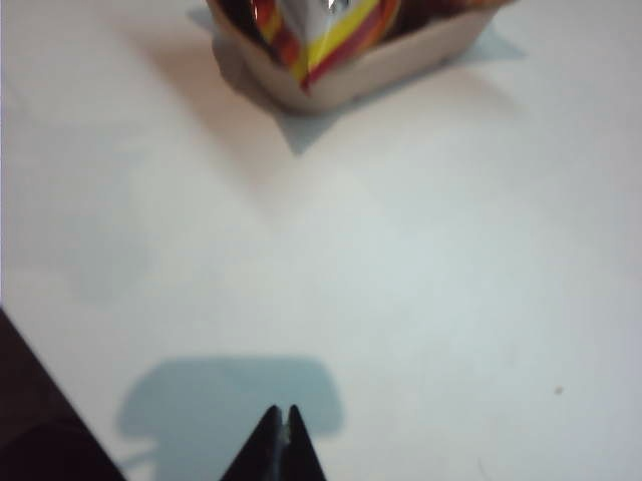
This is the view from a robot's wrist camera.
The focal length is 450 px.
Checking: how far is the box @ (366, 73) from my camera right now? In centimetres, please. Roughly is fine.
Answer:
24
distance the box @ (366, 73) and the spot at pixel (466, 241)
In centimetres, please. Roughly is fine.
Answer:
10
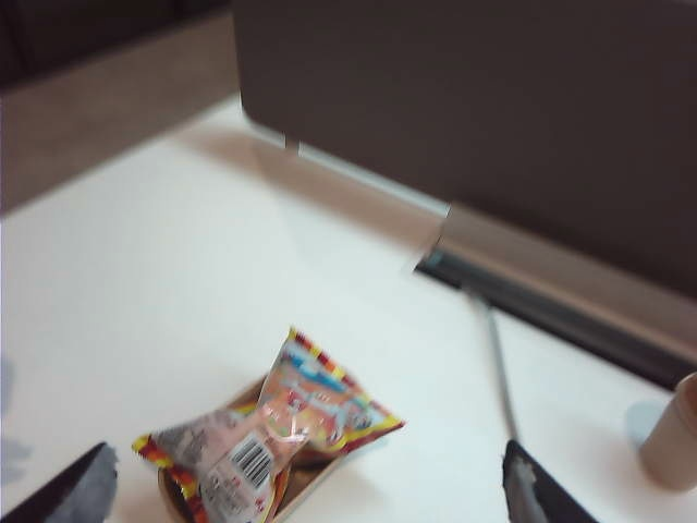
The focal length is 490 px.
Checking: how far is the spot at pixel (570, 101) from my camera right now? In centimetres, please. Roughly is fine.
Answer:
56
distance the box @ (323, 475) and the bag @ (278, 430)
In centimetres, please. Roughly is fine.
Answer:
11
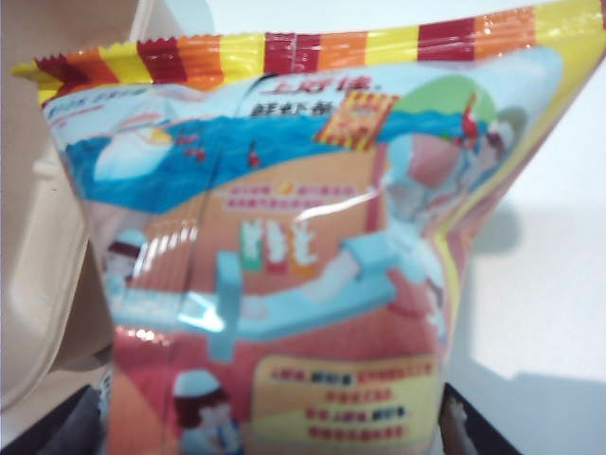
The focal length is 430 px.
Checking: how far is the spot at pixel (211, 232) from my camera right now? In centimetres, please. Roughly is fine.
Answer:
7
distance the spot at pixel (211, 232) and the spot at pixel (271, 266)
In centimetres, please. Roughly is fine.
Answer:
1
